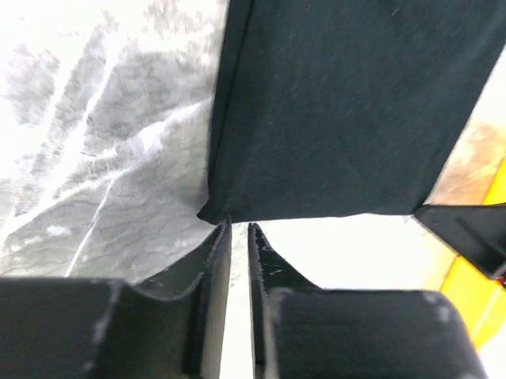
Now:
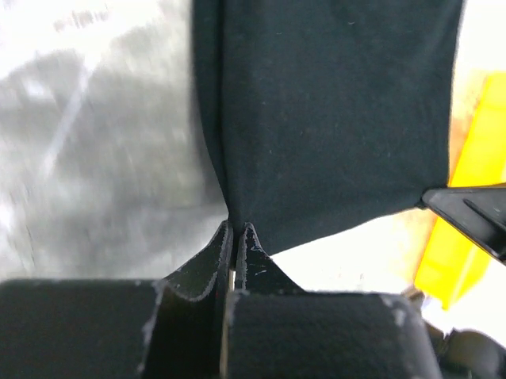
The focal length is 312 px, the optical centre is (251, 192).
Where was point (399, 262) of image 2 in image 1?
hidden
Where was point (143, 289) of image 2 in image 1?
on the gripper
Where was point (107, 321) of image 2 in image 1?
on the gripper
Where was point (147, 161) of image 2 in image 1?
[149, 265]
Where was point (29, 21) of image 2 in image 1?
[52, 175]
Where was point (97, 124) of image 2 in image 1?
[105, 243]
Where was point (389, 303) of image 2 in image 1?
on the gripper
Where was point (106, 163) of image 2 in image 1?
[112, 272]
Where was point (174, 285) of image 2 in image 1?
on the gripper
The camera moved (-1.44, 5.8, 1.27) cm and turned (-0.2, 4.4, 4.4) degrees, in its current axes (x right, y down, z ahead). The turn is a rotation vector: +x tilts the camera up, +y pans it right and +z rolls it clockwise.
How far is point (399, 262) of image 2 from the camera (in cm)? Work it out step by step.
In image 1: hidden, so can't triangulate
Estimated depth ≈ 44.1 cm
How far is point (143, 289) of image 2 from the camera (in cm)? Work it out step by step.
In image 1: it moves with the camera, so can't triangulate
Estimated depth ≈ 3.4 cm
